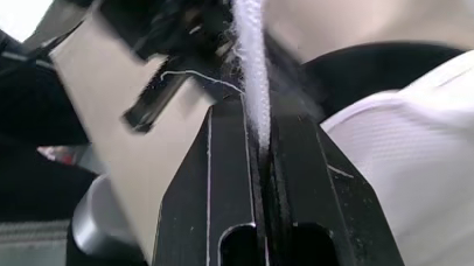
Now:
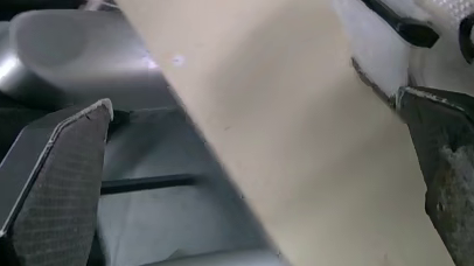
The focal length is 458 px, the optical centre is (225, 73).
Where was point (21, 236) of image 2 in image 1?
on the gripper
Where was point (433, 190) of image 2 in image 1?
on the gripper
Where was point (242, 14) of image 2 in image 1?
hidden
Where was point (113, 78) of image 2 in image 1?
hidden
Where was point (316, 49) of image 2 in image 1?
out of view
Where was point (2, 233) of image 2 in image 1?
on the gripper
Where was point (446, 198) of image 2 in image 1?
on the gripper
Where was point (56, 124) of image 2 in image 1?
on the gripper
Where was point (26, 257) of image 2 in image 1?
on the gripper
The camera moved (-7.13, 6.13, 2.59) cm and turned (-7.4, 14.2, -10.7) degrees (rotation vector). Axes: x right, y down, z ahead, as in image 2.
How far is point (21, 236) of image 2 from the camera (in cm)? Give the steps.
Same point in image 1: it moves with the camera, so can't triangulate
Depth by eye ≈ 6.1 cm
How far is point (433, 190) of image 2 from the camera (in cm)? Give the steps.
Same point in image 1: it moves with the camera, so can't triangulate
Depth by eye ≈ 8.7 cm
